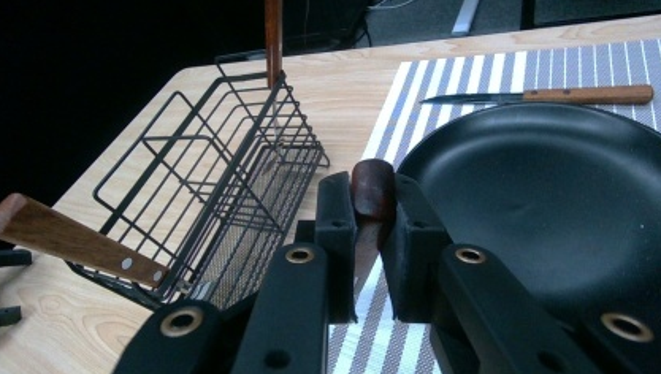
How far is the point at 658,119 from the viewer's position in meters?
0.29

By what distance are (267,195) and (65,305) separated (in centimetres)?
27.1

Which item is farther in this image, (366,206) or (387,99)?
(387,99)

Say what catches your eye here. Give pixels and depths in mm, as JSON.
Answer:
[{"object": "plate", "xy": [550, 187], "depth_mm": 275}, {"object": "brown fork handle", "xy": [373, 186], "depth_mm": 92}]

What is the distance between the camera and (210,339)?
53 mm

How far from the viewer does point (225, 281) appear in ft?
1.09

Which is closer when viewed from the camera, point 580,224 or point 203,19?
point 580,224

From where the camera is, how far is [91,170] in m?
0.59

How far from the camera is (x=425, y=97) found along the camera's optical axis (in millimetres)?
407

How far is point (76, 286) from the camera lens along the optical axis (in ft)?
1.36

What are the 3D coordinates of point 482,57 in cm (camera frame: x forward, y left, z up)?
(41.5, -18.4, 15.7)

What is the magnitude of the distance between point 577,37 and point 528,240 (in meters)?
0.27

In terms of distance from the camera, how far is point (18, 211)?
0.429ft

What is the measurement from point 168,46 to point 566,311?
1570mm

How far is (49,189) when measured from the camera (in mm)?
1142

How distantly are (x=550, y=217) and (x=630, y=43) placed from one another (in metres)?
0.23

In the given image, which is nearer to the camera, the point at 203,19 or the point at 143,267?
the point at 143,267

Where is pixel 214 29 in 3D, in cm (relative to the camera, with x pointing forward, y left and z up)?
(142.7, 48.1, 65.7)
